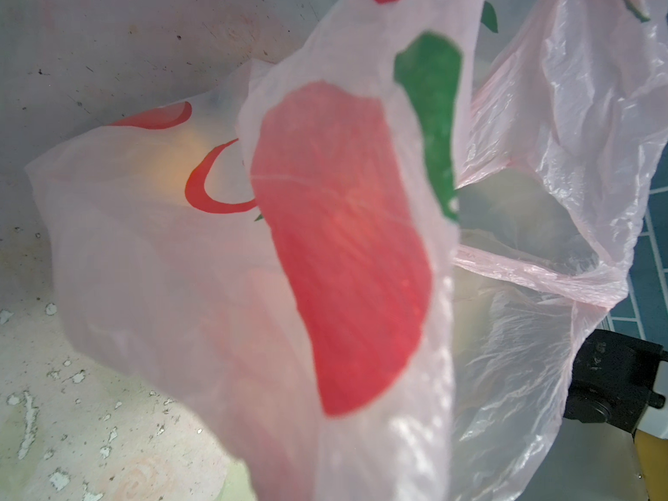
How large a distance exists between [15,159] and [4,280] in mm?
77

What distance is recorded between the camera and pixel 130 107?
23.3 centimetres

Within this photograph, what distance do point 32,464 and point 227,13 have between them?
0.369m

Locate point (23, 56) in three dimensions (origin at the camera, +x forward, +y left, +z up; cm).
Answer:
(20.5, 21.7, 12.6)

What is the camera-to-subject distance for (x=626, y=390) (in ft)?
0.869

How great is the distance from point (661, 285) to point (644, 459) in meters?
0.362

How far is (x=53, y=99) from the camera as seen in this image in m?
0.210

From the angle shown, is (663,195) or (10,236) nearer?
(10,236)

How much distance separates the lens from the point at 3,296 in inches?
7.23

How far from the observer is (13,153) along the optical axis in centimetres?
19.6

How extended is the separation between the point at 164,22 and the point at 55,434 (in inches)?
12.18

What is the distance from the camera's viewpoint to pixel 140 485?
0.674 feet

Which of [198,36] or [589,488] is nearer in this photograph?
[198,36]

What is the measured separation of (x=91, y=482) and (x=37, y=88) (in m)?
0.267

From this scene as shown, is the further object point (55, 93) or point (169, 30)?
point (169, 30)

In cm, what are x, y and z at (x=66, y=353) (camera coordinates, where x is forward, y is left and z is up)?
(19.6, 19.2, -6.9)

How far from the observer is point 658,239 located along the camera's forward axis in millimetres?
485

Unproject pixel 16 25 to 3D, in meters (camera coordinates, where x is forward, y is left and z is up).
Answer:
(0.206, 0.220, 0.145)

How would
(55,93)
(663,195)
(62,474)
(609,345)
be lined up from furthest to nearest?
1. (663,195)
2. (609,345)
3. (55,93)
4. (62,474)

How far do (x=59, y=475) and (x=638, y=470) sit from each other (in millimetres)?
980

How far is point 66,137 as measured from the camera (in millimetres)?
211

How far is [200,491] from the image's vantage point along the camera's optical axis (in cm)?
22.4

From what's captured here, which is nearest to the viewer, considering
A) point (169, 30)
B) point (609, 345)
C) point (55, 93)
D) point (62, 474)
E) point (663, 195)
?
point (62, 474)
